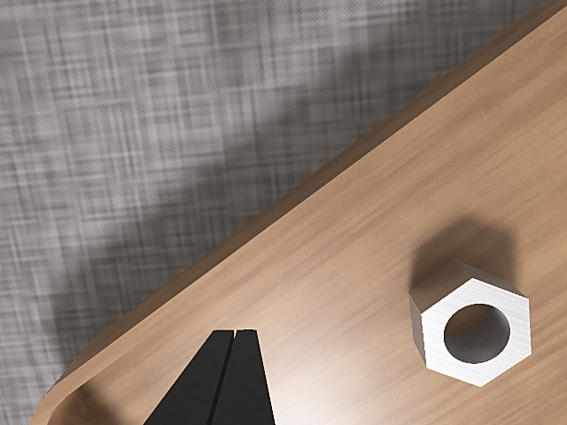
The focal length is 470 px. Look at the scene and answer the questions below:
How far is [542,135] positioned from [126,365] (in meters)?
0.191

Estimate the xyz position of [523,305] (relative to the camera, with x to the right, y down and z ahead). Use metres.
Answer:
(0.086, 0.033, 0.171)

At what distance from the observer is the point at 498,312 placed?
0.596 feet

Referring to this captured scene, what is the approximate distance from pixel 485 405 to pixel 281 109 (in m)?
0.152

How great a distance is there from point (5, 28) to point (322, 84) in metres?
0.118

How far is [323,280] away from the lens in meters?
0.192

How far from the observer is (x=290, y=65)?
175 millimetres

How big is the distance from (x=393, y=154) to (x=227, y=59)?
0.238ft

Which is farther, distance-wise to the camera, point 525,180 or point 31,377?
point 31,377

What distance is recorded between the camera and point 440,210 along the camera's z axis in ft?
0.604

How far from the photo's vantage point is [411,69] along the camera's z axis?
0.175 meters

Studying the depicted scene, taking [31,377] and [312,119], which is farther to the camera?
[31,377]

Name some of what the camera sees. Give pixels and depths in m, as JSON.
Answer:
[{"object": "tray", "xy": [372, 262], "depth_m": 0.190}, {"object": "nut", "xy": [482, 343], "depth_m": 0.186}]

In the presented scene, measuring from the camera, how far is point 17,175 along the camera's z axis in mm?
187

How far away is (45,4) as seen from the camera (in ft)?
0.564

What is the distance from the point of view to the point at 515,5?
0.169m

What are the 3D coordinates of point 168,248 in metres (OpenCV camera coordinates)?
(-0.047, 0.015, 0.193)
